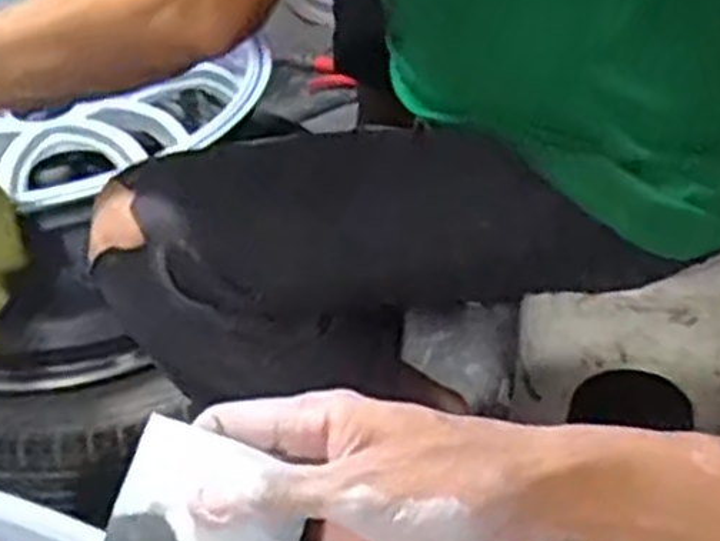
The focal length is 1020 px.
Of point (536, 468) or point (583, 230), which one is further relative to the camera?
point (583, 230)

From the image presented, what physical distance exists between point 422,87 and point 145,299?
0.885 feet

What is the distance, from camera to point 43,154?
80.4 centimetres

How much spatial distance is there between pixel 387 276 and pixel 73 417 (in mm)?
283

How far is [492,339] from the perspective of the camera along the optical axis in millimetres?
996

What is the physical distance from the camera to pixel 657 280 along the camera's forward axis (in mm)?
770

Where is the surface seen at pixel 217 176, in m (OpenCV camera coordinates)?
(-0.087, -0.059, 0.641)

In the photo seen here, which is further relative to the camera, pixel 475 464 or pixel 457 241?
pixel 457 241

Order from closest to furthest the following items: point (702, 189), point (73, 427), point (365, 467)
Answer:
point (365, 467) < point (702, 189) < point (73, 427)

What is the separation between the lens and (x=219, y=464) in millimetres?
379

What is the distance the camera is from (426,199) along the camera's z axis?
0.705 metres

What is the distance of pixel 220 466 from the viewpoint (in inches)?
14.92

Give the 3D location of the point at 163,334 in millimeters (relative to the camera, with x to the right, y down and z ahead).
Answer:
(-128, 42, 685)

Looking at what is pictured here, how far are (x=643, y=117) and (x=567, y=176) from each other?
0.067m

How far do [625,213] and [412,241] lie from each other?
15.6cm

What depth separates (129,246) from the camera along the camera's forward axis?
628mm

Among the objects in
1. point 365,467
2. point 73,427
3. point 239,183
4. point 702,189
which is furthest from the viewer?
point 73,427

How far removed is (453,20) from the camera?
0.758m

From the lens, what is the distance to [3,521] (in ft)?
1.446

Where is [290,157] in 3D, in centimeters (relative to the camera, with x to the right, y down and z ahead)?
(-4.3, -7.2, 65.4)

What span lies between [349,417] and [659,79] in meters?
0.438

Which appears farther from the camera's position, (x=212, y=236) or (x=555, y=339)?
(x=555, y=339)

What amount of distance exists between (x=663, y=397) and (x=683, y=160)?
0.732 feet
